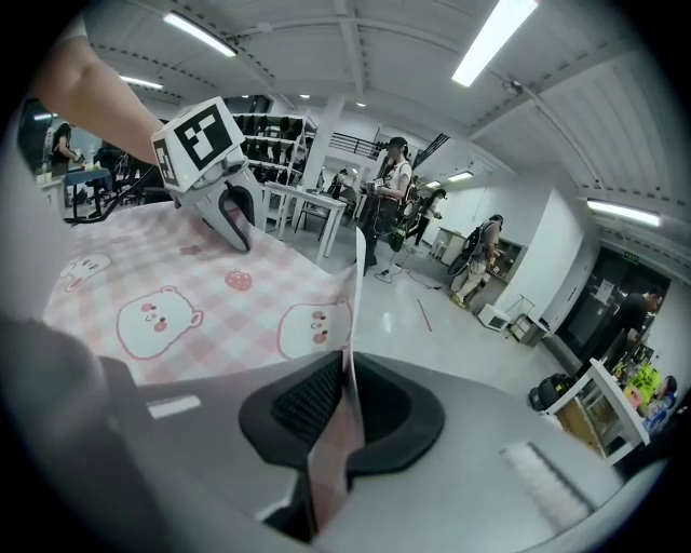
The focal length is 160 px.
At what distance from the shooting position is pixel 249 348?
0.385 feet

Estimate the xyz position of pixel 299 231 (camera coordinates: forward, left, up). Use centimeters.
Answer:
(290.1, 90.9, 75.4)

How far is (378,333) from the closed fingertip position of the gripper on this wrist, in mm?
1292

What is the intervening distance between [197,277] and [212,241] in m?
0.07

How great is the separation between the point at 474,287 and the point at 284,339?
275.7 cm

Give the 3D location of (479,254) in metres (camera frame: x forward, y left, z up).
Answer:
(1.937, -1.860, 0.255)

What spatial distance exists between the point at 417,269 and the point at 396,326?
1987 mm

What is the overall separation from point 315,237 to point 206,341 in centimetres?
291.5

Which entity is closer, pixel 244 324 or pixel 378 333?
pixel 244 324

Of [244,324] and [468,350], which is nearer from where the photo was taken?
[244,324]

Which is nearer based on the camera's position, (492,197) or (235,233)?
(235,233)

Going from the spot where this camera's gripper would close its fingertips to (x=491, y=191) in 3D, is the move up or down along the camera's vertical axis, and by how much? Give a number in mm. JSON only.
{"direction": "up", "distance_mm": 1752}

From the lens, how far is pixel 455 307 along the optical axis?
212.8 centimetres

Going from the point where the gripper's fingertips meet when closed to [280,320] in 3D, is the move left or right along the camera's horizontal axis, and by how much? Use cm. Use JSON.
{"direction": "left", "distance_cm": 6.2}

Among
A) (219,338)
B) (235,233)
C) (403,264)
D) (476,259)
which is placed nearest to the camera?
(219,338)

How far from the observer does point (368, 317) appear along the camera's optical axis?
1439mm

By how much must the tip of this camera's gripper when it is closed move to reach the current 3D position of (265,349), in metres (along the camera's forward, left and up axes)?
(0.017, 0.065, -0.013)

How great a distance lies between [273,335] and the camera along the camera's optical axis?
13.7 centimetres

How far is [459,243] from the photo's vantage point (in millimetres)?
3112

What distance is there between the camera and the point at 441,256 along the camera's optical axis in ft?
11.64

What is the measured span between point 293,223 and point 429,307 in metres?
2.62

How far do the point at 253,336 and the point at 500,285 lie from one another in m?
2.91

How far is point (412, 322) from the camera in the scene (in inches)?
60.63

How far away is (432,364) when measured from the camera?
1.10 m

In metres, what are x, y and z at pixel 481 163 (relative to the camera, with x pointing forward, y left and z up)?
(2.631, -2.963, 2.436)

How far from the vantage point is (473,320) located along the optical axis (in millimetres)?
1943

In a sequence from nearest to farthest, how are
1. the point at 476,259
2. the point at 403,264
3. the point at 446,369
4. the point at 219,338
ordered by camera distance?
the point at 219,338
the point at 446,369
the point at 476,259
the point at 403,264
